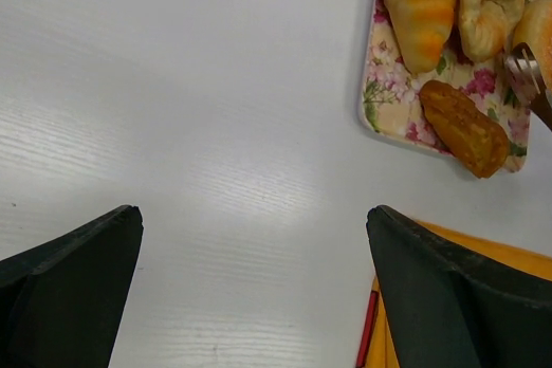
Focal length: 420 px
Looking at this image, is the bread placed to the right or the left of the dark brown oblong pastry?
right
Relative position in the image: is the floral tray at column 386, row 96 right or left of the bread?
left
Is the measured width of the dark brown oblong pastry above 2cm? Write 1 for yes and 0 for no.
1
For the floral tray at column 386, row 96 to reach the bread, which vertical direction in the image does it need to move?
up
As the frame is displayed, does the dark brown oblong pastry sit down or up from the bread?
down
